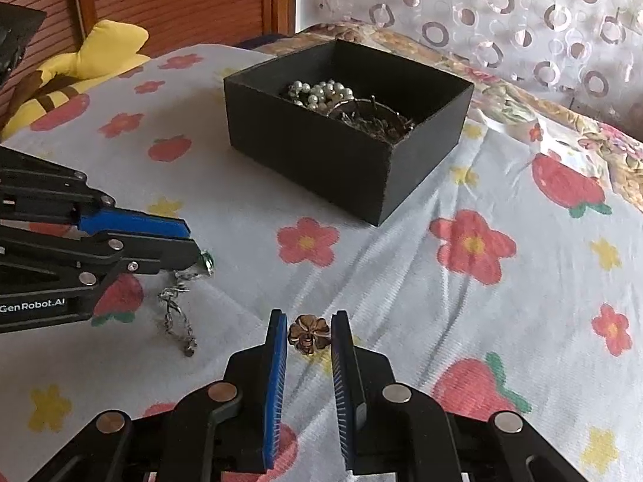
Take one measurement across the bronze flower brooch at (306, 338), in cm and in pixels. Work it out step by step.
Physical size ≈ 1.5 cm
Edges: (297, 350), (324, 318)
Size in pixels = √((324 - 297)² + (350 - 318)²) = 42 px
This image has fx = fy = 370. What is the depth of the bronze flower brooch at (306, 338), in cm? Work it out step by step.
Distance from the camera = focal length · physical size / size in pixels = 370 · 1.5 / 42 = 13.2 cm
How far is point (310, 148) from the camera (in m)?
0.200
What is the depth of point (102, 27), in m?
0.512
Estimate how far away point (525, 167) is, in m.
0.256
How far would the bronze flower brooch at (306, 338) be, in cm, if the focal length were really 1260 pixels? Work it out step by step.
Distance from the camera = focal length · physical size / size in pixels = 1260 · 1.5 / 42 = 45.0 cm
